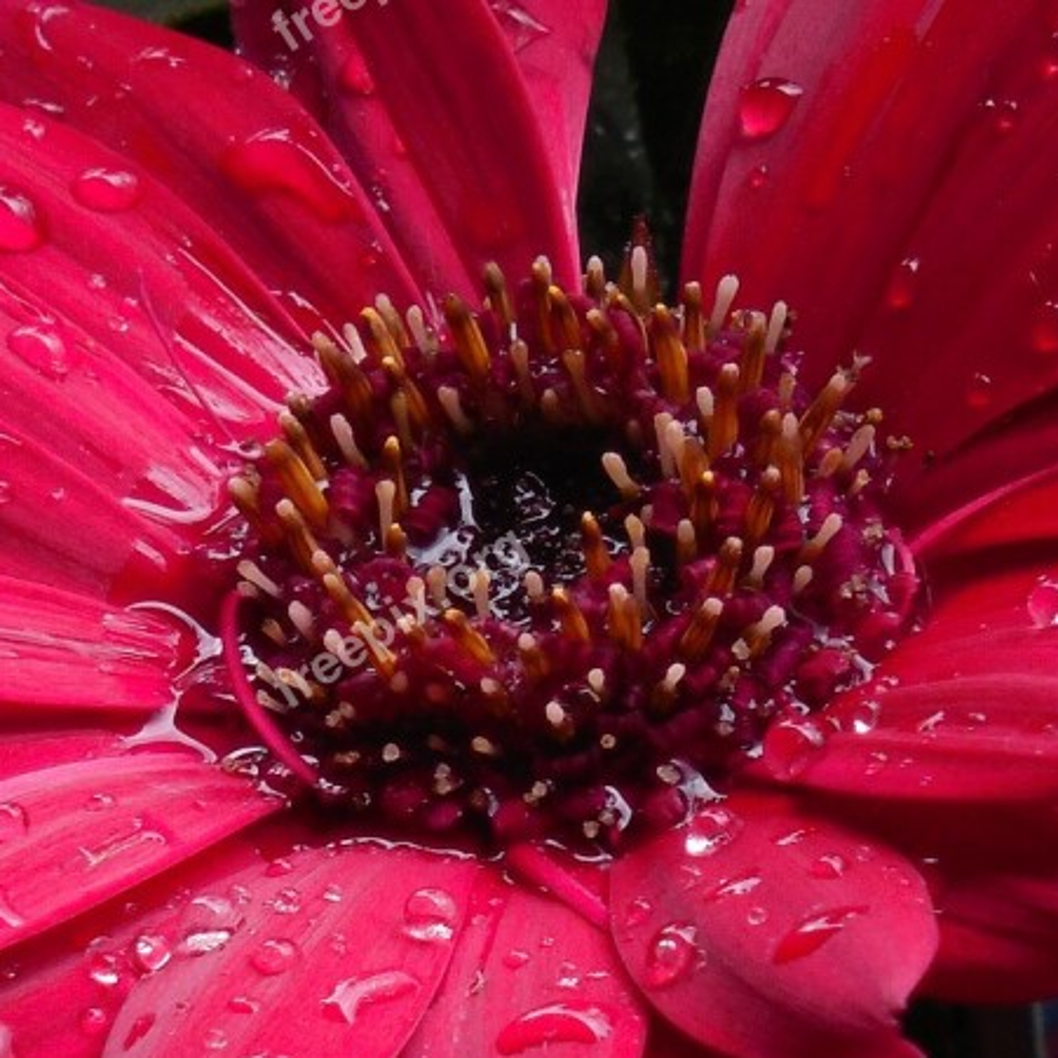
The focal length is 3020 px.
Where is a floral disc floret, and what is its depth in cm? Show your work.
Pixel: (561, 554)
Endpoints: (228, 639), (890, 475)
Size in the image = sqrt((890 - 228)**2 + (639 - 475)**2) = 682 px
Real size ~ 2.7 cm
Depth = focal length * real size / size in the image = 3020 * 2.7 / 682 = 12.0 cm
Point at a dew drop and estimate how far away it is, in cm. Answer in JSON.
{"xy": [289, 174], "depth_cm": 12.0}
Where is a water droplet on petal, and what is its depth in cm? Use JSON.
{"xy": [554, 1028], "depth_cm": 9.2}
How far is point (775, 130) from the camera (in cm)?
11.5
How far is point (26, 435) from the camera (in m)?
0.12
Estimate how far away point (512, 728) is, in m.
0.11
